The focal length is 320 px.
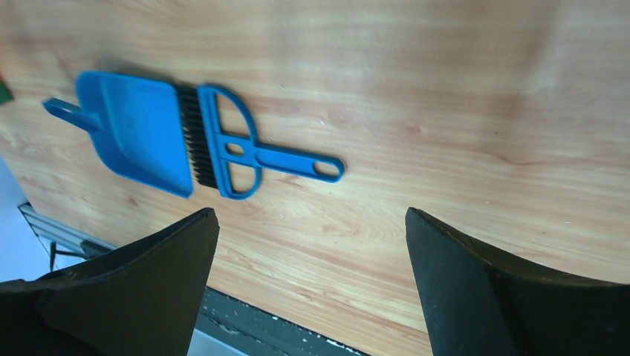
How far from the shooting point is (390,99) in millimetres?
198

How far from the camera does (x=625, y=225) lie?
0.17 meters

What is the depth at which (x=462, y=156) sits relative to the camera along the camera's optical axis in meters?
0.19

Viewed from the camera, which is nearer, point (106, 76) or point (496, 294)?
point (496, 294)

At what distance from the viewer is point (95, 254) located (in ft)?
1.79

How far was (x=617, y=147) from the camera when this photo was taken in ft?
0.52

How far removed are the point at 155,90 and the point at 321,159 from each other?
17.2 cm

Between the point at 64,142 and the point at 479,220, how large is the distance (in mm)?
498

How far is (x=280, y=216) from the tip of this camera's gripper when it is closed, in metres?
0.15

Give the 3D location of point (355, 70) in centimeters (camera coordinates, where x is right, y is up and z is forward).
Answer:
(2.7, 6.6, 19.9)

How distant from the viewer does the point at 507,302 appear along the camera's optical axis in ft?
0.23

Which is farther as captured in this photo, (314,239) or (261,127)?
(314,239)

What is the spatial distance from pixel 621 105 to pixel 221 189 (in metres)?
0.28

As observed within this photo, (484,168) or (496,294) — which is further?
(484,168)

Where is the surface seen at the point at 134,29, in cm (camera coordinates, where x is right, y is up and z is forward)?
(-15.0, 12.5, 26.7)

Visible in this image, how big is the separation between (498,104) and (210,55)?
201 mm

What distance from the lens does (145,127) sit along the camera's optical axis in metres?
0.32

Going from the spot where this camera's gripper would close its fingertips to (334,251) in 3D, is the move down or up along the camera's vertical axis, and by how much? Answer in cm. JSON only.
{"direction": "down", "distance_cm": 4.9}

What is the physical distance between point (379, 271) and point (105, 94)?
320mm

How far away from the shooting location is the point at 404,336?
0.30m

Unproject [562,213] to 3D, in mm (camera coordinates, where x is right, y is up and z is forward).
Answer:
(146, -21, 183)

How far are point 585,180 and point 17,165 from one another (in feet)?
2.44

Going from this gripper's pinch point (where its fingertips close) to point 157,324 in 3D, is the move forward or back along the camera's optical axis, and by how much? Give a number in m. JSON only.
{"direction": "back", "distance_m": 0.058}

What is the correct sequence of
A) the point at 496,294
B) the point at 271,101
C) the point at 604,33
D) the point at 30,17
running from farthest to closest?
1. the point at 30,17
2. the point at 271,101
3. the point at 604,33
4. the point at 496,294

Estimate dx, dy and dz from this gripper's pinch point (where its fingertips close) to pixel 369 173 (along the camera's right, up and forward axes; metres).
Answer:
(0.048, 0.020, 0.081)

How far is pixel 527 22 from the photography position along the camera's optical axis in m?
0.15

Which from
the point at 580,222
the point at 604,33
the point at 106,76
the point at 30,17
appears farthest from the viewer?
the point at 30,17
